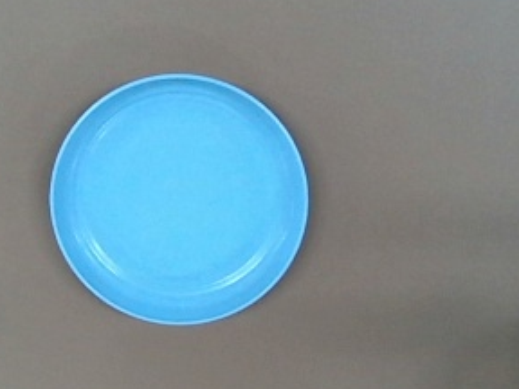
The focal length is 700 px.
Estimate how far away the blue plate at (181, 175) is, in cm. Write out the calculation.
Real span ≈ 20.2 cm
Opposite edges: (51, 199), (307, 199)
Span in the image = 307 - 51 = 256 px
Distance = focal length × real span / span in the image = 700 × 20.2 / 256 = 55.2 cm
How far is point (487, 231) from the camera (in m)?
0.565
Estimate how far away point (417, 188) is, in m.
0.557
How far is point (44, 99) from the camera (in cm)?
54.7
